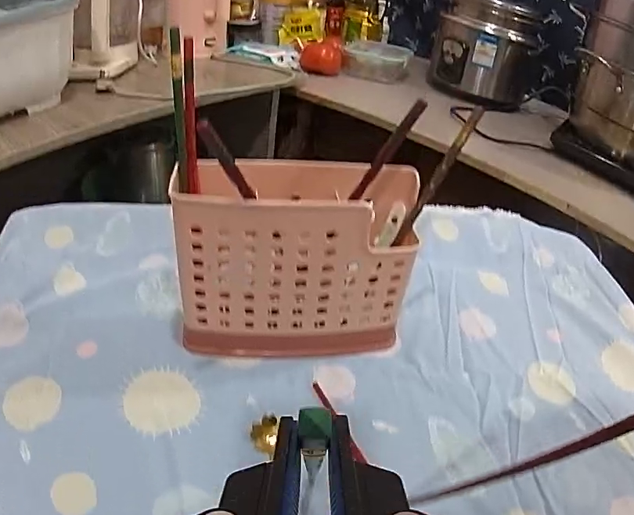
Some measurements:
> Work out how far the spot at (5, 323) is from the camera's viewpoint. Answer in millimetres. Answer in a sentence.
The spot at (5, 323) has a depth from the camera of 377mm.
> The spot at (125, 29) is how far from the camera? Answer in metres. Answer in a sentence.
The camera sees the spot at (125, 29) at a depth of 0.837m.
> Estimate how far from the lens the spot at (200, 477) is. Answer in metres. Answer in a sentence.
The z-distance from the camera to the spot at (200, 477) is 0.297m.
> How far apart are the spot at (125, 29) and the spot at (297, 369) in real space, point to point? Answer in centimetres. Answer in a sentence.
The distance from the spot at (125, 29) to the spot at (297, 369) is 80.2cm.
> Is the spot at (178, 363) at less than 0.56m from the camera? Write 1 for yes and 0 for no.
1
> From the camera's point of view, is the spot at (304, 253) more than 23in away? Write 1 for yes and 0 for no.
0
